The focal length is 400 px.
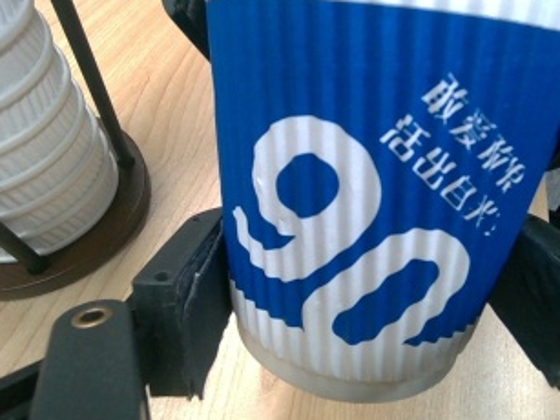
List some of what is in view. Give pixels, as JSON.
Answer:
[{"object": "wire holder", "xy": [70, 254]}]

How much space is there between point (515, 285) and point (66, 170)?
164 millimetres

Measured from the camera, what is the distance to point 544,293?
0.07 m

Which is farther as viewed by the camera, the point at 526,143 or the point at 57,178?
the point at 57,178

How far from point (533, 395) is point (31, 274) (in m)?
0.23

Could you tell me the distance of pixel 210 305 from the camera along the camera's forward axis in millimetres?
81

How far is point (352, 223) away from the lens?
0.06 m

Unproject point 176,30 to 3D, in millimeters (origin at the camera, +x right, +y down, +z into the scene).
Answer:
(-76, -134, 303)

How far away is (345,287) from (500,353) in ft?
0.50

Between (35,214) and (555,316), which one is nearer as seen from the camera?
(555,316)

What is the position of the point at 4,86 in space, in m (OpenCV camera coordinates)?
(-0.084, -0.038, 0.130)

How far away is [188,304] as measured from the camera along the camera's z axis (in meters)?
0.07

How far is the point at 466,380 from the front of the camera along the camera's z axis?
6.52 inches

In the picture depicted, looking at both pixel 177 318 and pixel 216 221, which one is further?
pixel 216 221

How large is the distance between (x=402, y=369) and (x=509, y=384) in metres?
0.13

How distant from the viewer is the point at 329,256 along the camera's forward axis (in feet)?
0.20

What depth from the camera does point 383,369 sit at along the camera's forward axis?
70 mm

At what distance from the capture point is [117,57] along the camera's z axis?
11.11 inches
